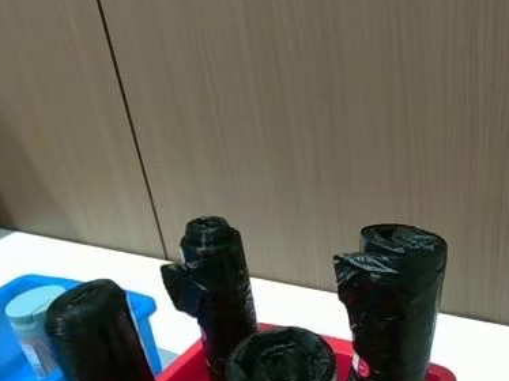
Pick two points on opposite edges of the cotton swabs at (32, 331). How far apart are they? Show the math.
Real size ≈ 6.4 cm
Opposite edges: (29, 363), (37, 287)
Apparent size = √((37 − 29)² + (363 − 287)²) = 76 px
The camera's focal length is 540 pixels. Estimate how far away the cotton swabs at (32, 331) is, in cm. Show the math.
Depth = focal length × real size ÷ apparent size = 540 × 6.4 ÷ 76 = 45.5 cm
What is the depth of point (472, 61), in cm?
38.8
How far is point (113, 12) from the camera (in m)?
0.55
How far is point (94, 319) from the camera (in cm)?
25.2
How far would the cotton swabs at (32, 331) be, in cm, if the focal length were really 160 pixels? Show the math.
Depth = focal length × real size ÷ apparent size = 160 × 6.4 ÷ 76 = 13.5 cm
